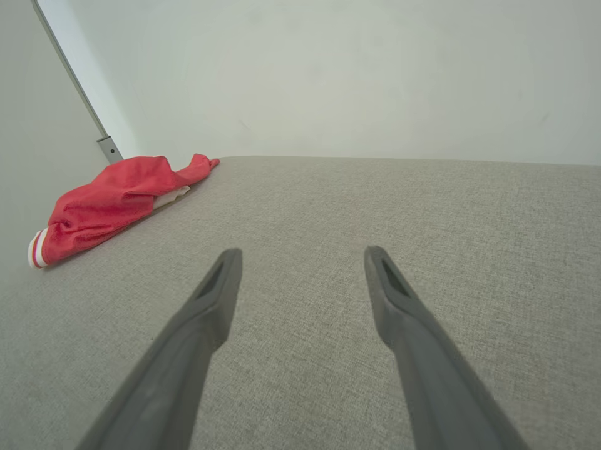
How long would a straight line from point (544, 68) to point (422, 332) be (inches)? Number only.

18.9

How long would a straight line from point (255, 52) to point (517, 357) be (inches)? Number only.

26.6

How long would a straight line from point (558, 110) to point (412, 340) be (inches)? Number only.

19.2

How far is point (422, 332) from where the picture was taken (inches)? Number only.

2.8

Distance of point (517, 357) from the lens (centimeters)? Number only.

13.0

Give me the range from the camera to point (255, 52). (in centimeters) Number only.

63.6

